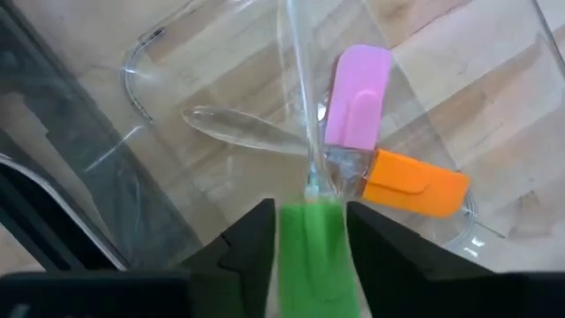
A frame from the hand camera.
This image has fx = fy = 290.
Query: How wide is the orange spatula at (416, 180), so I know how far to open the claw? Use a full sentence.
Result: The width across the orange spatula at (416, 180) works out to 3.4 cm.
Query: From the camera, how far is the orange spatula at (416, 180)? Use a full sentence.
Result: The orange spatula at (416, 180) has a depth from the camera of 18.0 cm.
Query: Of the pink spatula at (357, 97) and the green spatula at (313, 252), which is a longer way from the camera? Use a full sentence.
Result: From the camera's viewpoint, the farther of the pink spatula at (357, 97) and the green spatula at (313, 252) is the pink spatula.
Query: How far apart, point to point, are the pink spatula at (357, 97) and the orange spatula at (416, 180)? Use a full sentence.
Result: Going straight from the pink spatula at (357, 97) to the orange spatula at (416, 180) covers 6.4 cm.
